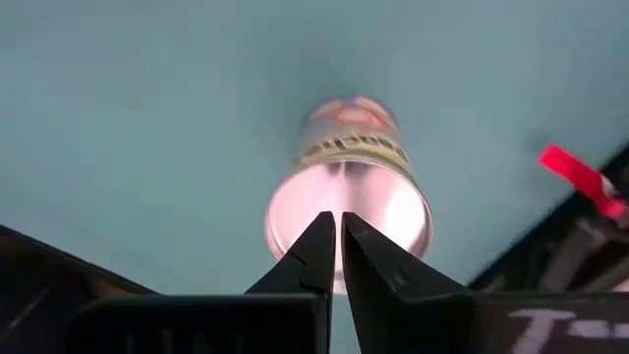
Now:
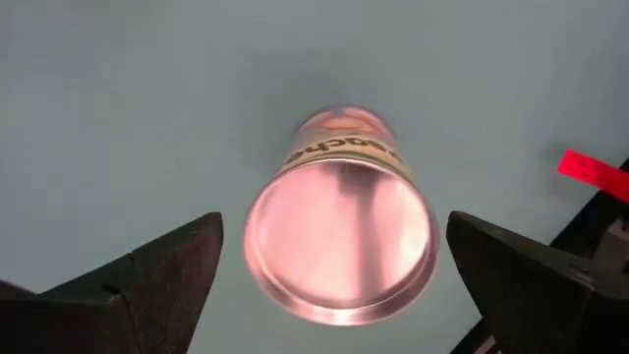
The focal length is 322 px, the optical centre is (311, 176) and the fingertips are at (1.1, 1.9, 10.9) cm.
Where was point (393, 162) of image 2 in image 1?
[400, 162]
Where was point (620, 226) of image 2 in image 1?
[587, 221]
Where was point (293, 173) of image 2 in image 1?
[313, 169]
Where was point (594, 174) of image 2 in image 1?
[568, 170]
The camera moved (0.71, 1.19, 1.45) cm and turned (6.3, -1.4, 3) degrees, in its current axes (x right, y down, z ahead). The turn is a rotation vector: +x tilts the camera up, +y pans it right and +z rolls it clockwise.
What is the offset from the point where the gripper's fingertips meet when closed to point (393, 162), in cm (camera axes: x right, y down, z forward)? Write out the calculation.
Same point in image 1: (400, 162)
Lens distortion: small
Corrected for the turn = (400, 162) rotated by (-6.3, 1.4, -3) degrees = (409, 193)
Parallax in y = 193 - 162 = 31 px
Pixels from centre = 193 - 176 = 17 px
Depth = (focal length · move down - pixels from centre · move ahead) / parallax = (322 · 1.19 - 17 · 1.45) / 31 = (383.18 - 24.65) / 31 = 358.53 / 31 = 11.6 cm
Right of the camera = (x - centre x) · depth / focal length = (393 - 311) · 11.6 / 322 = 3.0 cm
Down from the camera = (y - centre y) · depth / focal length = (162 - 176) · 11.6 / 322 = -0.5 cm
From the fingertips = (right, down, depth) - fingertips = (3.0, -0.5, 11.6) - (1.1, 1.9, 10.9) = (1.9, -2.4, 0.7) cm
Is that point where the fingertips would close? no
